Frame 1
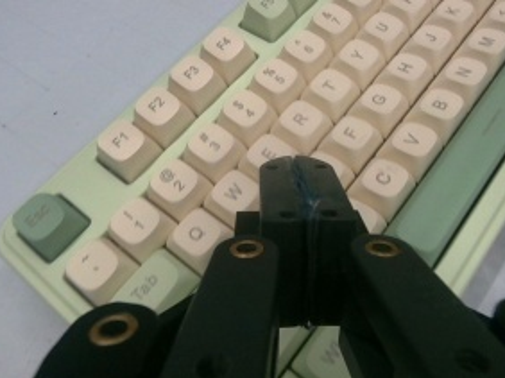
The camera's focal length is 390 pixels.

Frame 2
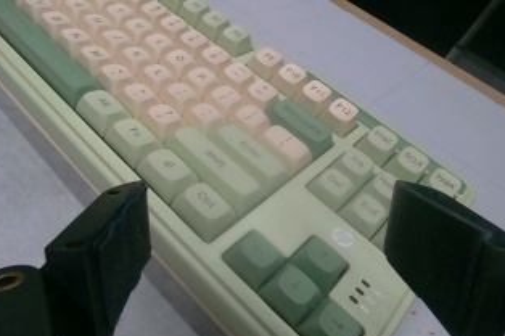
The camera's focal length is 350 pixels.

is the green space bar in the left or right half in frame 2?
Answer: left
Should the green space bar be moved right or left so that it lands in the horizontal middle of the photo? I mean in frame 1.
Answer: left
